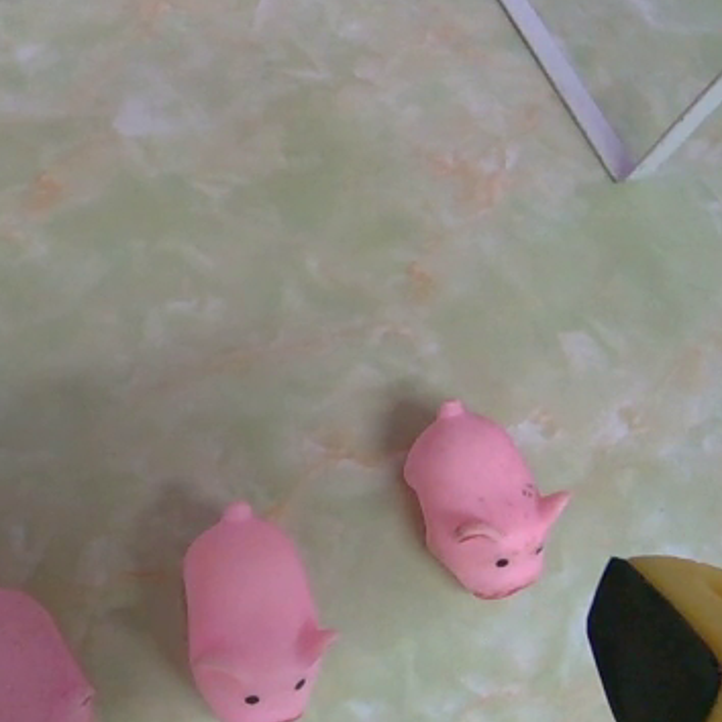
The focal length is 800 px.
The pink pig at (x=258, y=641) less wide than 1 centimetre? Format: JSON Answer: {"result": false}
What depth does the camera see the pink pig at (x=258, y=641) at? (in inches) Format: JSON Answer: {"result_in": 6.9}
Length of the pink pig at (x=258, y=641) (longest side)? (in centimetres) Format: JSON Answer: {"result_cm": 4.5}
